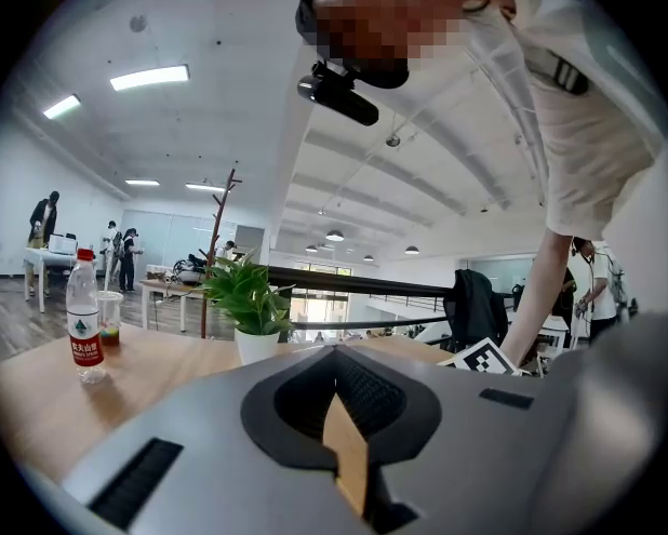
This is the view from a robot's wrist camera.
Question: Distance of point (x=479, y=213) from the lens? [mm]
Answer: 4030 mm

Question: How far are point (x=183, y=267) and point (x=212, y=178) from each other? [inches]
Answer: 178.6 in

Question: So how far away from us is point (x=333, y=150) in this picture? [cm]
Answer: 288.6 cm

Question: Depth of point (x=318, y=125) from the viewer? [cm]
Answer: 244.5 cm

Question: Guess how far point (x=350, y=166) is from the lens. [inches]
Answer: 138.3 in

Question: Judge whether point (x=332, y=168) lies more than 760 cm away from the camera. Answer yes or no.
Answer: No

